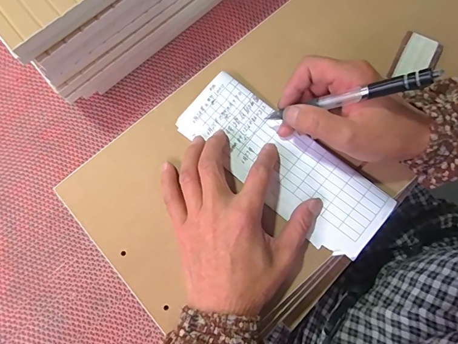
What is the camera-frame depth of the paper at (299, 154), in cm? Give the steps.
Edge pixels: (192, 101), (372, 238)
Real size across the line of sight ≈ 21.5 cm
Apparent size = √((372 − 192)² + (238 − 101)²) = 226 px
Focal length ≈ 340 px
Distance = focal length × real size / apparent size = 340 × 21.5 / 226 = 32.3 cm
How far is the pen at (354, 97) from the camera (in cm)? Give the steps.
Edge pixels: (267, 119), (441, 73)
Real size across the line of sight ≈ 14.5 cm
Apparent size = √((441 − 267)² + (119 − 73)²) = 180 px
Distance = focal length × real size / apparent size = 340 × 14.5 / 180 = 27.4 cm
